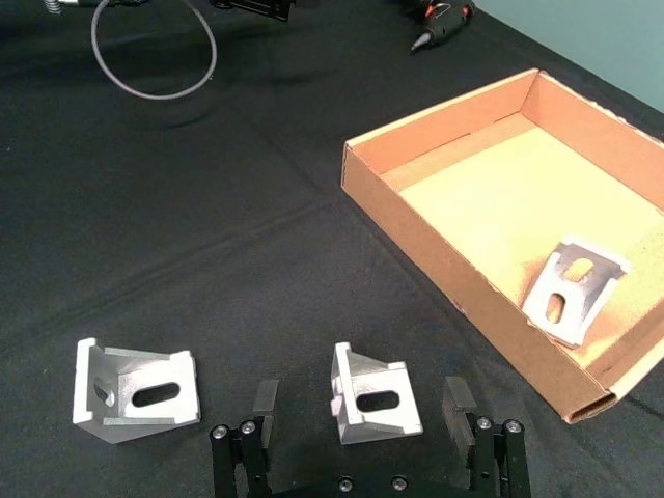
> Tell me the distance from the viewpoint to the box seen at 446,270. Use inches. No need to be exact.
9
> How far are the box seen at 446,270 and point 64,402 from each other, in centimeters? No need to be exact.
21
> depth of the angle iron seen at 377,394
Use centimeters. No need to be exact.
21
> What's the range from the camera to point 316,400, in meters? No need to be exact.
0.20
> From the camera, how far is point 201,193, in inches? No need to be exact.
11
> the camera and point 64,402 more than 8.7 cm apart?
yes
